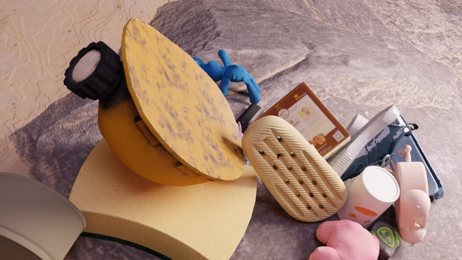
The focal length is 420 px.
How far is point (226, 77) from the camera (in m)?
0.832
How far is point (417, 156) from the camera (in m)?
0.937
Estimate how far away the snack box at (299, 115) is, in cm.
81.7
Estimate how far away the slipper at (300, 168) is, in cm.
72.4
